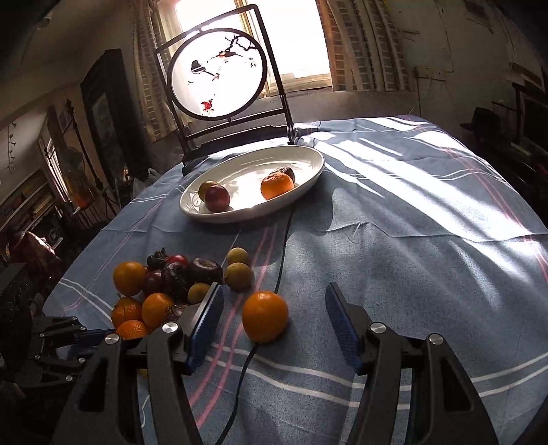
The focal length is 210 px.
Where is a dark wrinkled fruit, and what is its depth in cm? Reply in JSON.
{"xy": [202, 271], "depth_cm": 19.3}
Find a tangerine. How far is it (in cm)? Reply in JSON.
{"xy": [132, 329], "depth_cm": 14.5}
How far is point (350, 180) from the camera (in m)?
0.316
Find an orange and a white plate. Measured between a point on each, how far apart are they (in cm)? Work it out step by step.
Orange: pixel (265, 314), depth ≈ 13.7 cm
White plate: pixel (242, 173), depth ≈ 42.9 cm
Difference across the image ≈ 19.1 cm
Depth difference = 42.9 - 13.7 = 29.2 cm
Straight-line distance = √(difference across the image² + depth difference²) = √(19.1² + 29.2²) = 34.9 cm
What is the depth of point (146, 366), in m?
0.061
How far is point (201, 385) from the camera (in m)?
0.121
